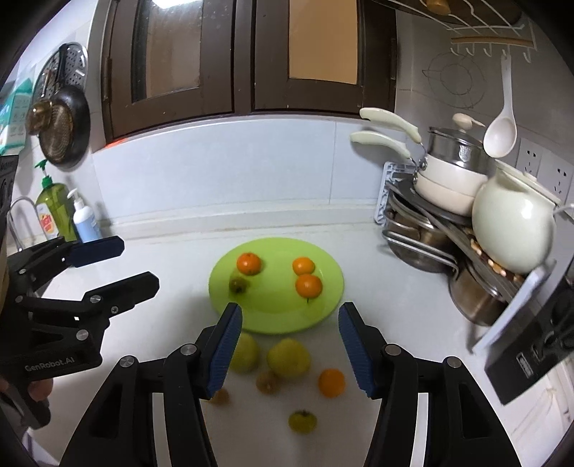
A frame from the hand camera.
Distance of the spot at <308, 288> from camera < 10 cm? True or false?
False.
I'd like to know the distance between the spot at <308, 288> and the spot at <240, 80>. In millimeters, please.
Roughly 455 mm.
